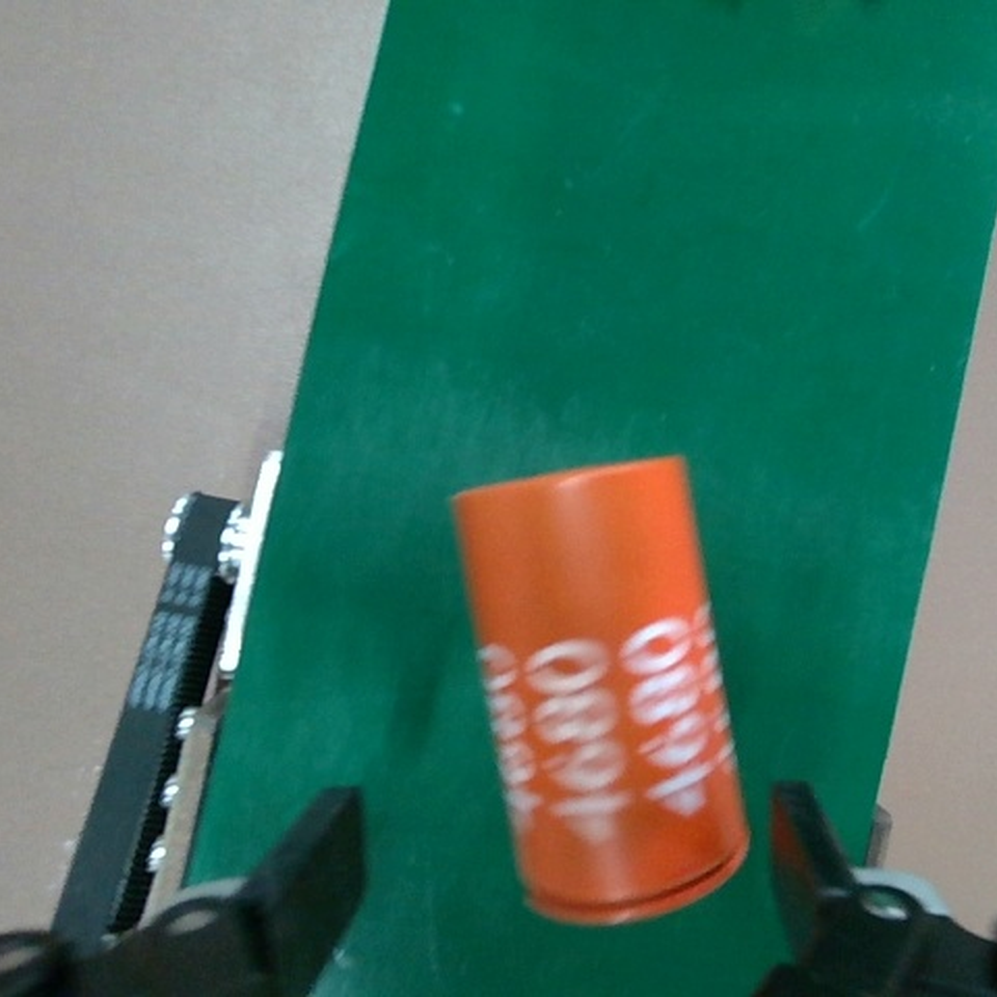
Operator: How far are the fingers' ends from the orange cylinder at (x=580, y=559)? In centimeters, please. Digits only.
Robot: 7.0
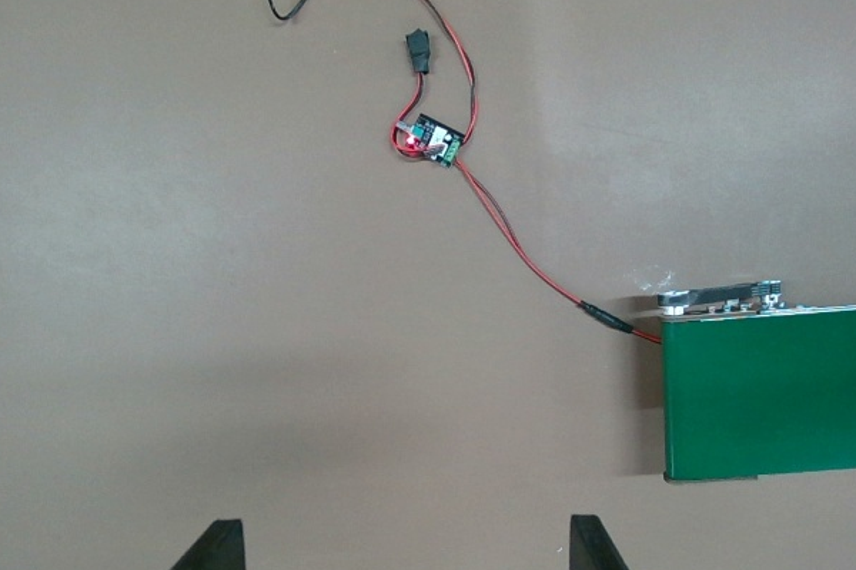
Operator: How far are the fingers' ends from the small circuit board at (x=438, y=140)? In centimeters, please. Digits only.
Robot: 44.0
